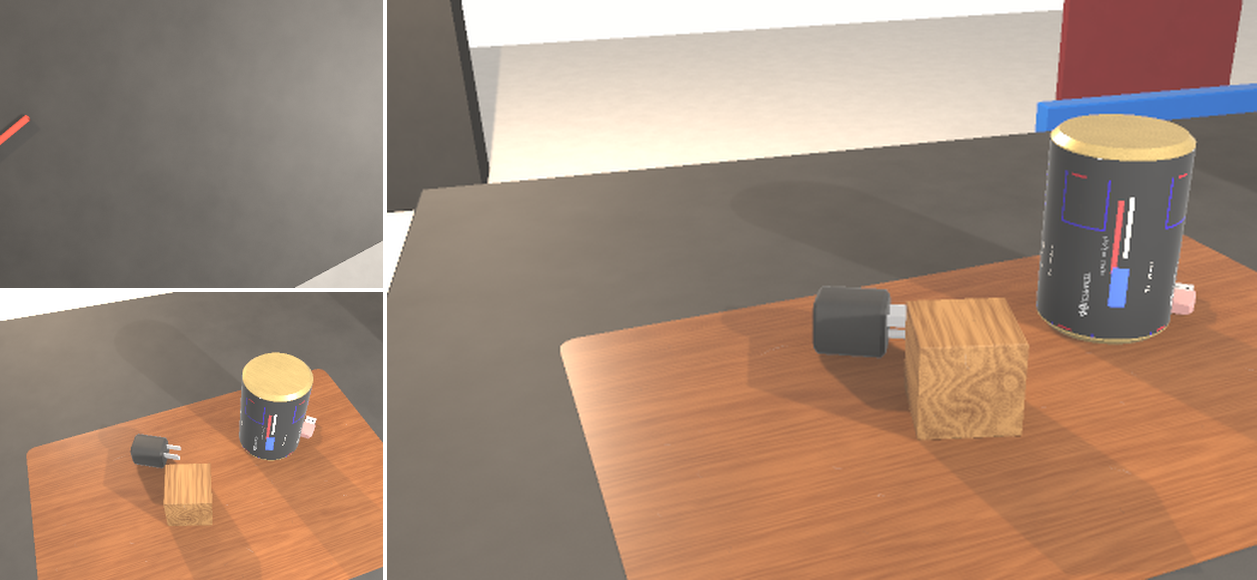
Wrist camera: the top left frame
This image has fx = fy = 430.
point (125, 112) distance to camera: 14.9 in
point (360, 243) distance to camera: 16.3 in
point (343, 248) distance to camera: 16.3 in
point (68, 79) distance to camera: 14.6 in
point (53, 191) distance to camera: 15.4 in
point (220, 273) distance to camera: 16.3 in
